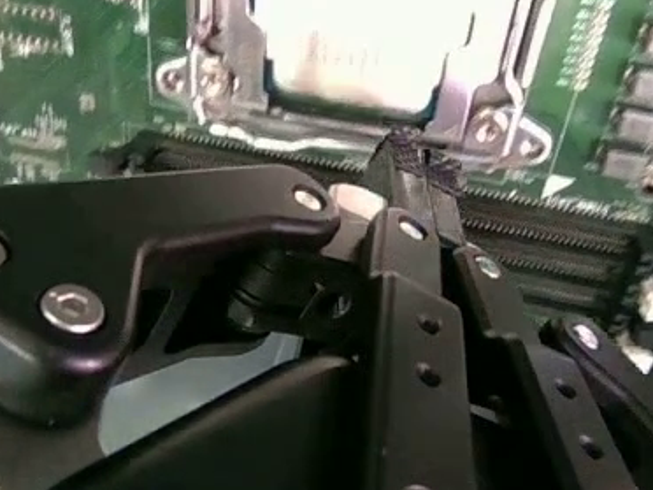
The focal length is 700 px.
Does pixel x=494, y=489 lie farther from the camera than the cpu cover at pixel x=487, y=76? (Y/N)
N
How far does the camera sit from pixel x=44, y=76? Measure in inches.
Somewhere near 7.5 inches.
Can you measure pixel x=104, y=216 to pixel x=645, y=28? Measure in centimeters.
About 12.6 centimeters.
